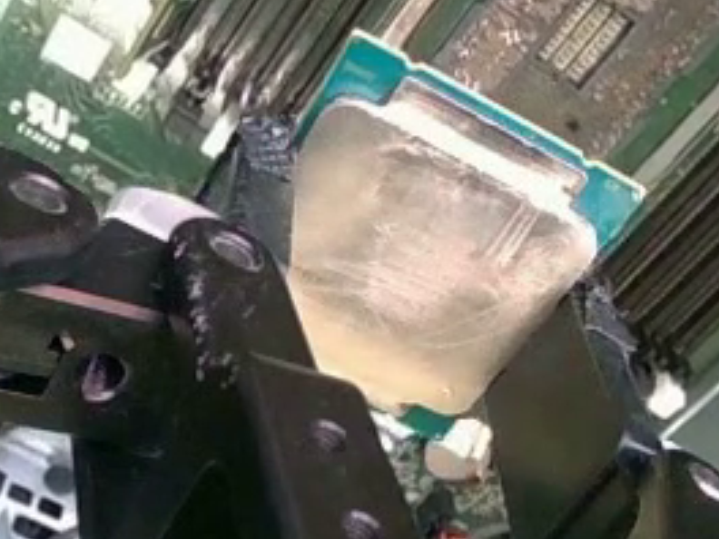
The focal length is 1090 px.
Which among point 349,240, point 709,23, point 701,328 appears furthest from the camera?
point 701,328

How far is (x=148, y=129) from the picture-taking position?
0.263 m

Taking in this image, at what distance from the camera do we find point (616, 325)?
14.9 centimetres

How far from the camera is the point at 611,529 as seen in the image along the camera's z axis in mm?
119

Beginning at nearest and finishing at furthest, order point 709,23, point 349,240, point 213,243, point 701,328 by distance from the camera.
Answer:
point 213,243, point 349,240, point 709,23, point 701,328

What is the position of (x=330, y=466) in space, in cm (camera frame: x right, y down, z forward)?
(-0.2, 1.5, 8.3)

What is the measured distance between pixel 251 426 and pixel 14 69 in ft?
0.640

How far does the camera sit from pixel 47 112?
0.856ft

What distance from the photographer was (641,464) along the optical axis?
0.124m

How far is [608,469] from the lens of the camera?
12.5cm

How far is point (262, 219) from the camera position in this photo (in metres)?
0.127

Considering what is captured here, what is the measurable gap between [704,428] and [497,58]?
0.118m

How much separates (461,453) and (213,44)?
135mm

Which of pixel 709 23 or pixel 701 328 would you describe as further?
pixel 701 328

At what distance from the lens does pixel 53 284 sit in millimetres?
103

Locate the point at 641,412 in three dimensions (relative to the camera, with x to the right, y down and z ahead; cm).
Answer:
(3.4, 1.8, 13.2)

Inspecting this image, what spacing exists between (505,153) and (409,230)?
1.6 cm

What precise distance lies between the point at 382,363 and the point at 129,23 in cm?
12.8

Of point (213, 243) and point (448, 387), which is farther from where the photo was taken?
point (448, 387)

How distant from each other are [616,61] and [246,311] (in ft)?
0.560

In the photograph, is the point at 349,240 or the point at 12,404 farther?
the point at 349,240

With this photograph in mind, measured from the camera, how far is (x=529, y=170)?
142 mm

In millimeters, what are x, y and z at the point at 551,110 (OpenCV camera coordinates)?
(45, -37, 257)
